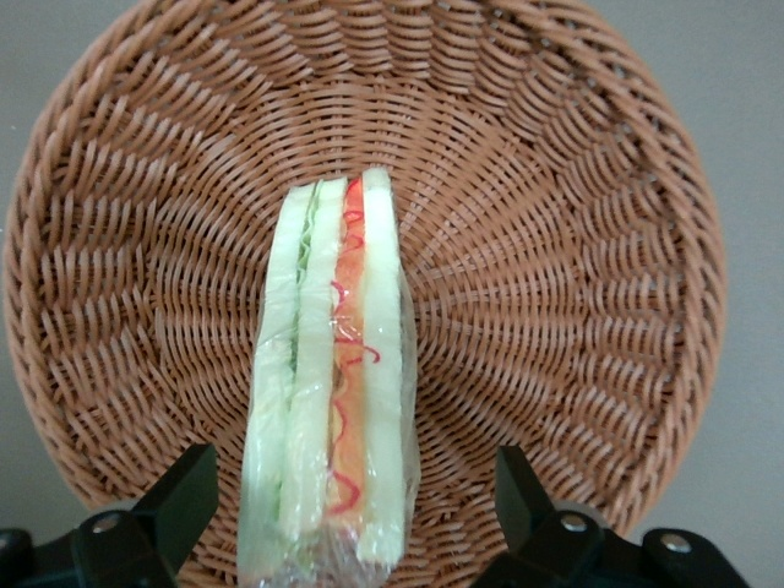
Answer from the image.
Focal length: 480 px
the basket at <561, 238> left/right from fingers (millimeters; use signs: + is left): -91
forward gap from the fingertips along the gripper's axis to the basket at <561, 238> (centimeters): 7
